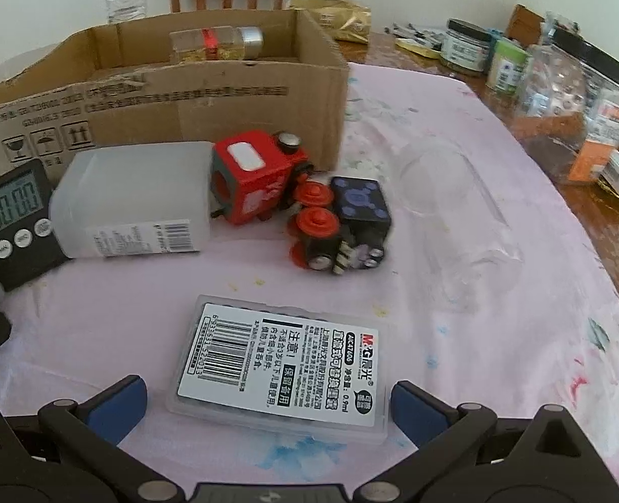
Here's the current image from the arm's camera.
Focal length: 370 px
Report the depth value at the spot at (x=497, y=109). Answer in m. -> Depth: 0.409 meters.
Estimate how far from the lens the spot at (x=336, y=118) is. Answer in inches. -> The camera is 8.4 inches from the spot at (x=336, y=118).
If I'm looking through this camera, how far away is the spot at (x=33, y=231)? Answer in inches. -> About 6.6 inches from the camera.
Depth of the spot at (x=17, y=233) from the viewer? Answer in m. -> Looks like 0.162 meters.
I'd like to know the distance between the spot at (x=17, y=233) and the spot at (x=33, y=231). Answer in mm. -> Roughly 10 millimeters.
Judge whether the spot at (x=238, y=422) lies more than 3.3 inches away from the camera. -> Yes.
